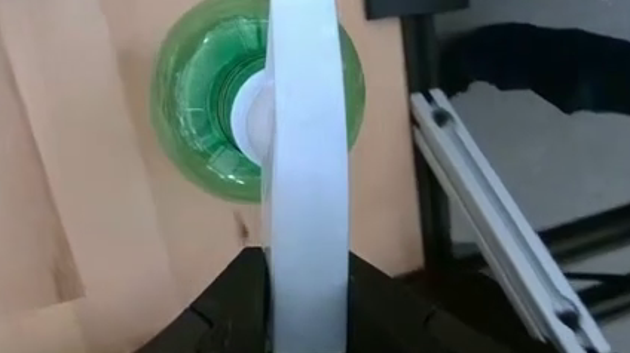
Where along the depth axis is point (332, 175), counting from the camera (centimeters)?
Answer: 8.9 centimeters
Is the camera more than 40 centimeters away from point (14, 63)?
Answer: nope
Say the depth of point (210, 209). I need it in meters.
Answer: 0.253 meters
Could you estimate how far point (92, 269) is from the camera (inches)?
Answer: 9.3 inches
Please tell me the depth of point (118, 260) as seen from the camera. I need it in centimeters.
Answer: 24.1 centimeters
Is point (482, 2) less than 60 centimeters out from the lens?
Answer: yep
